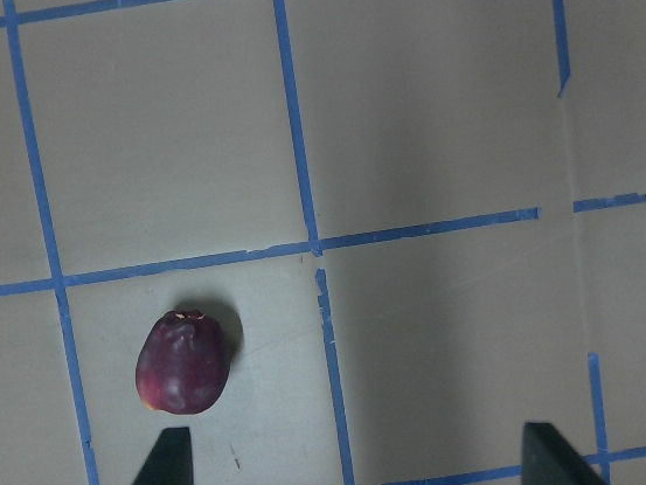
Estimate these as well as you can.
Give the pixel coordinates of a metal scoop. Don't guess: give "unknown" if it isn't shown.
unknown
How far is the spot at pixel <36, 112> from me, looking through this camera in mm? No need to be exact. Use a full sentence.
The distance from the camera to the spot at pixel <36, 112> is 467 millimetres.
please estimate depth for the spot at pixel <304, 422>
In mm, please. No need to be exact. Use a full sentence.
The spot at pixel <304, 422> is at a depth of 508 millimetres.
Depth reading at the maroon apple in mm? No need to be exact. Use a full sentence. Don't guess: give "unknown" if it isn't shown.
The maroon apple sits 442 millimetres from the camera.
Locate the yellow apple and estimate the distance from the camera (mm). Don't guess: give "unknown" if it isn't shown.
unknown
